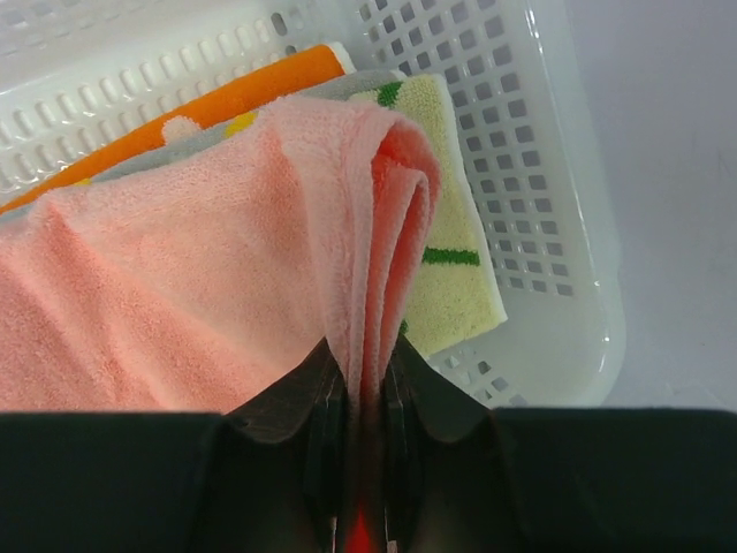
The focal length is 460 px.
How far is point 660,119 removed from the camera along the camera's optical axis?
143 millimetres

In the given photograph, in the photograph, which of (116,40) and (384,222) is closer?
(384,222)

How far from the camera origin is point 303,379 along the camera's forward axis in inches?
3.74

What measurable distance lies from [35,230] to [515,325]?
7.97 inches

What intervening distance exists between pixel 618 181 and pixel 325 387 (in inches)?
5.45

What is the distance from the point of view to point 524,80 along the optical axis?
0.542ft

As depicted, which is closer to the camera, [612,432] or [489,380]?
[612,432]

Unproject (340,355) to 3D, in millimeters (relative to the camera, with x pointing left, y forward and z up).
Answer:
(6, 103, -18)

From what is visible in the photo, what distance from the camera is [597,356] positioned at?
0.20m

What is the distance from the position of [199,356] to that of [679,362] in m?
0.18

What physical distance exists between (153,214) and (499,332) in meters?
0.17

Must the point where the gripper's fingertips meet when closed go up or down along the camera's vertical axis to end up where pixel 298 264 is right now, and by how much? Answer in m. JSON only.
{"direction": "up", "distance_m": 0.022}

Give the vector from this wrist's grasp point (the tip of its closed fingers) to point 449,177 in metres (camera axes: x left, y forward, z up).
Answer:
(-0.038, 0.039, 0.059)

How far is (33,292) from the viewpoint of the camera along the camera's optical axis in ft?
0.48

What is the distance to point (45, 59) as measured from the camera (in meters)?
0.19

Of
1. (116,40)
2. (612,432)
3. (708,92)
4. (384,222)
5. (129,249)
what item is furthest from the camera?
(116,40)

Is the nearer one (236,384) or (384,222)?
(384,222)

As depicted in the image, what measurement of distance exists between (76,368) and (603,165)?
20.2 centimetres

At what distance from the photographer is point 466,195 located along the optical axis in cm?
19.4

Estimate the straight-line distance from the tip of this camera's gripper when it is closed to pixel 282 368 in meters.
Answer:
0.04

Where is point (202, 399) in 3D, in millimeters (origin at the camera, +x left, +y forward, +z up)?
(59, 163, -45)

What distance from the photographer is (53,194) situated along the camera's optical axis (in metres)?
0.15

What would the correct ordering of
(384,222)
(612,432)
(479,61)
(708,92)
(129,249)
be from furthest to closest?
(479,61) > (129,249) > (708,92) > (384,222) > (612,432)

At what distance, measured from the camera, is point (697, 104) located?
0.13m

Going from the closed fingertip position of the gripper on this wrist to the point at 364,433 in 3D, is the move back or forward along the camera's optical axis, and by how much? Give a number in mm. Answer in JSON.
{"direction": "back", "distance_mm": 51}

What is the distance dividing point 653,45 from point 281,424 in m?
0.15

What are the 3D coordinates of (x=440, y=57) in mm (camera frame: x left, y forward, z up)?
(-31, 191, 92)
